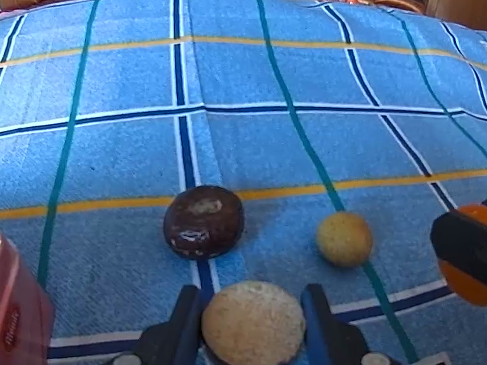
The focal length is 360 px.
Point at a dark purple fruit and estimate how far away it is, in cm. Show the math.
Position in the image: (203, 220)
Edge pixels: (162, 225), (244, 218)
Apparent size = √((244 - 162)² + (225 - 218)²) = 82 px
Physical size ≈ 3.6 cm
Distance from the camera = focal length × physical size / apparent size = 360 × 3.6 / 82 = 15.8 cm
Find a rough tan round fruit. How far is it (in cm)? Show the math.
Position in the image: (345, 239)
Edge pixels: (316, 239), (372, 239)
Apparent size = 372 - 316 = 56 px
Physical size ≈ 2.6 cm
Distance from the camera = focal length × physical size / apparent size = 360 × 2.6 / 56 = 16.7 cm
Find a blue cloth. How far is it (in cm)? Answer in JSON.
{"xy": [79, 114], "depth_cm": 22.5}
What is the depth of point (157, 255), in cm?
16.2
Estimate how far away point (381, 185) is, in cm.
21.2
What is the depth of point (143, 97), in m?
0.240
